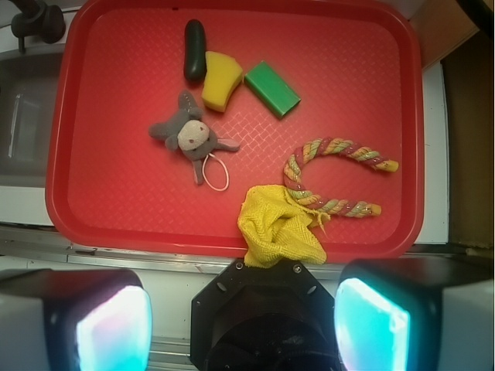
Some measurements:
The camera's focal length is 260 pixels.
**For this image, determine the depth of the tray at 117,193. Reply in plain English.**
The z-distance from the camera to the tray at 117,193 is 28.3 centimetres.

**Measure the width of the green block at 272,88 from the image. Reply in plain English.**
The green block at 272,88 is roughly 3.2 centimetres across.

**How far away from the viewer does the green block at 272,88 sit? Reply in plain English.**
From where the picture was taken, the green block at 272,88 is about 27.1 centimetres away.

